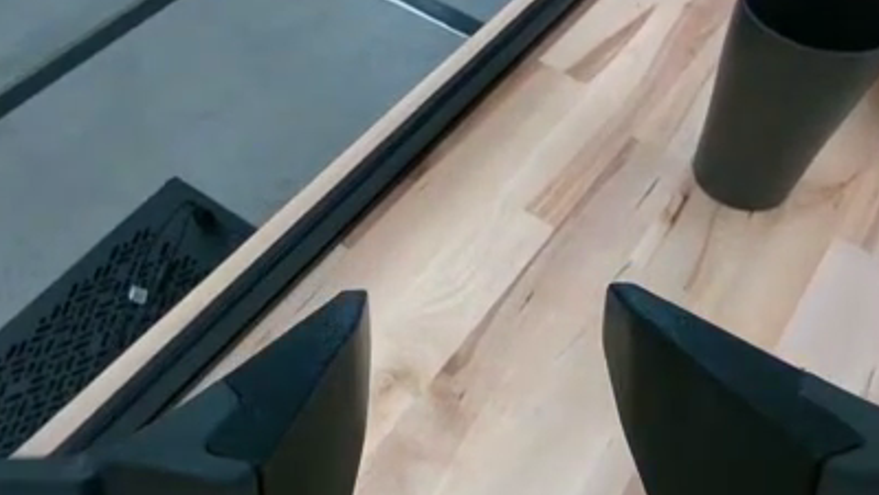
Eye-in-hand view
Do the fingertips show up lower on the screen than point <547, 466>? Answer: No
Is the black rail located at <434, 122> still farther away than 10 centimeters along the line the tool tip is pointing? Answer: Yes
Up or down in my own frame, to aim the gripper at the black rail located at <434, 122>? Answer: down
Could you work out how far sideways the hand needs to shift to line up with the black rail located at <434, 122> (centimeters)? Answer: left: 0.1
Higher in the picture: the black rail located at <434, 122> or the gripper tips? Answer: The black rail located at <434, 122>
